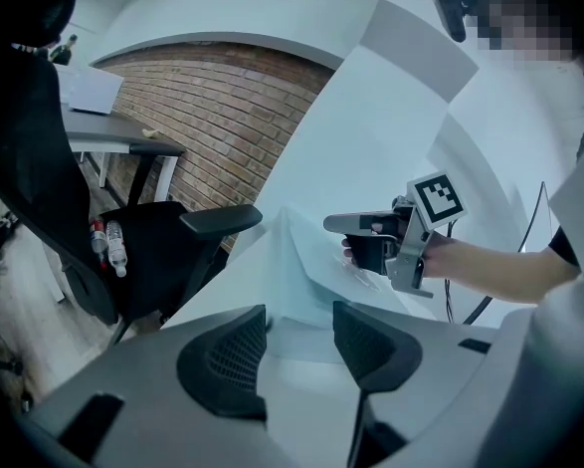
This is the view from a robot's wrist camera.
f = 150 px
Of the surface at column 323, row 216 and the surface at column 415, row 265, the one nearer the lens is the surface at column 415, row 265.
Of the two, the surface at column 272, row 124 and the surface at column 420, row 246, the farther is the surface at column 272, row 124.
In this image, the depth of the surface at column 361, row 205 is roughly 446mm.
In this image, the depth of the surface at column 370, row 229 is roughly 185mm.
